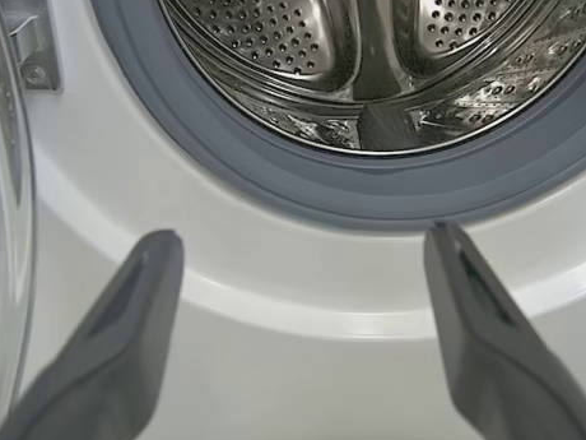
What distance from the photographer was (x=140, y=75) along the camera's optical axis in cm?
32.0

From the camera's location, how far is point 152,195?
14.33 inches

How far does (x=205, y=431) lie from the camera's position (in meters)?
0.474

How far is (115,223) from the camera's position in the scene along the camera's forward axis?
1.217 feet

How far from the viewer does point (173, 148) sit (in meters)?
0.347

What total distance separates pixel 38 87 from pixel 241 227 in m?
0.138

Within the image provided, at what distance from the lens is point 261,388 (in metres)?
0.446

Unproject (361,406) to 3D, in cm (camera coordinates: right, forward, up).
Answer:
(4.8, 46.3, -13.0)

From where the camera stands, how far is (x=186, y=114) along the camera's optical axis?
0.337 metres

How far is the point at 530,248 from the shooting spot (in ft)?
1.307

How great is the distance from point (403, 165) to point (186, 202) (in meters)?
0.137

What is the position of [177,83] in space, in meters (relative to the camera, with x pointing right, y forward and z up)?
(-0.061, 0.328, 0.072)

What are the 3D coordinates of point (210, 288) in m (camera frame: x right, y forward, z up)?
(-0.051, 0.400, -0.042)

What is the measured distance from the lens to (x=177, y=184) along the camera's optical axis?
36.1 centimetres
